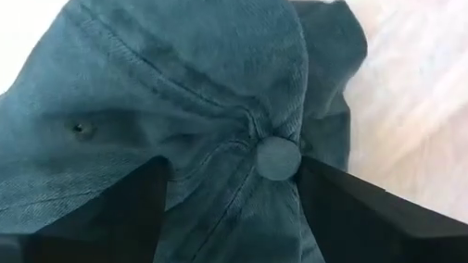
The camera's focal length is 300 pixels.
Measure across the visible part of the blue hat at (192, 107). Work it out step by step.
True size ≈ 13.8 cm
Edge pixels: (17, 78), (349, 133)
Size in pixels = √((349 - 17)² + (133 - 78)²) = 337 px
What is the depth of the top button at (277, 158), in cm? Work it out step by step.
True size ≈ 1.5 cm
Edge pixels: (256, 158), (300, 158)
Size in pixels = 300 - 256 = 44 px
Depth = focal length · true size / size in pixels = 300 · 1.5 / 44 = 10.2 cm
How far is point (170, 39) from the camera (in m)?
0.101
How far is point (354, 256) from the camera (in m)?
0.072
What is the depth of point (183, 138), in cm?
10.7
